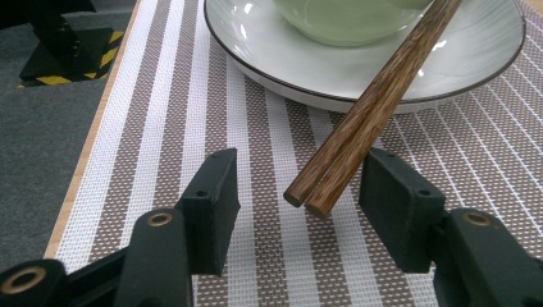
**Question:** Find the distance between the striped woven placemat seen at (160, 128) and the camera. [millimeters] Tell me briefly.
**Answer:** The striped woven placemat seen at (160, 128) sits about 150 millimeters away.

**Question:** Find the distance between the point at (350, 95) and the camera. [millimeters] Tell me briefly.
**Answer:** The point at (350, 95) sits about 152 millimeters away.

**Question:** Find the distance between the point at (63, 19) and the camera. [millimeters] Tell me briefly.
**Answer:** The point at (63, 19) sits about 1081 millimeters away.

